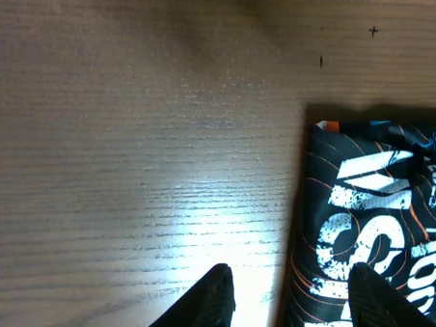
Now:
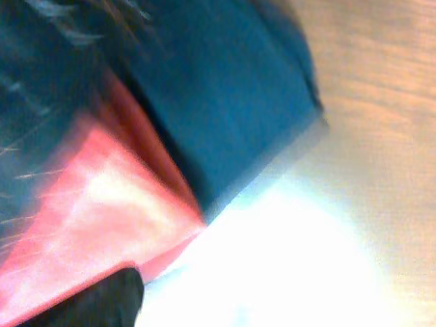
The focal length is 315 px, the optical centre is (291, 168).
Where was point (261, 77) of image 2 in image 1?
out of view
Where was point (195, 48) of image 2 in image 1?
out of view
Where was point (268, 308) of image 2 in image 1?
out of view
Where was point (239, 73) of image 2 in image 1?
out of view
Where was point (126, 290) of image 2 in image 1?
on the gripper
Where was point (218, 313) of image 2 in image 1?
out of view
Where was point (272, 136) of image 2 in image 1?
out of view
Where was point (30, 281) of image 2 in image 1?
out of view
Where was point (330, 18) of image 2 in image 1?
out of view
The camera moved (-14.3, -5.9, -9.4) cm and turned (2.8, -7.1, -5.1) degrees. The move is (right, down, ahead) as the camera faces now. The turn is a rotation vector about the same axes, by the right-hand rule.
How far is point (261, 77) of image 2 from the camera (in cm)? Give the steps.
Match in image 1: out of view, so can't triangulate
Depth by eye ≈ 19.2 cm
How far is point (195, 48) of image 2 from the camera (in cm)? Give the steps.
Match in image 1: out of view, so can't triangulate
Depth by eye ≈ 17.2 cm
